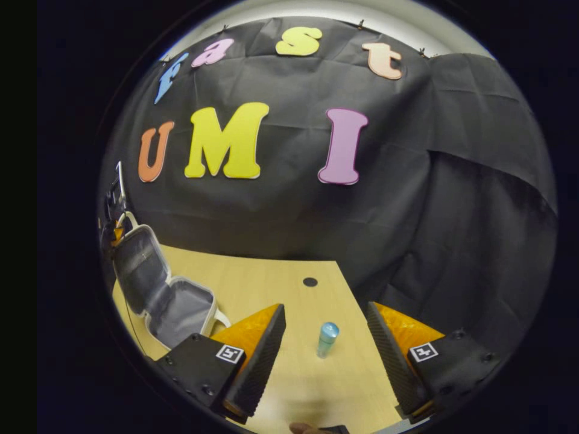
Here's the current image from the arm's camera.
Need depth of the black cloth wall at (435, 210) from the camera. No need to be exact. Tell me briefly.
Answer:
Close to 75 cm.
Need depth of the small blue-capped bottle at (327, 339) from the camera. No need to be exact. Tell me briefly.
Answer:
Close to 31 cm.
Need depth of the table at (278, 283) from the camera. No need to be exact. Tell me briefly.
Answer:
Close to 69 cm.
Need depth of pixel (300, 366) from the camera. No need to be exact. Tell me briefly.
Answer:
Close to 35 cm.
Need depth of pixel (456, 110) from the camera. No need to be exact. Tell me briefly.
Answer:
Close to 52 cm.
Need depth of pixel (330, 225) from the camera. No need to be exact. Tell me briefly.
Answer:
Close to 78 cm.
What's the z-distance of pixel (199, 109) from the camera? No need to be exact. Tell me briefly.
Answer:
Estimated at 59 cm.
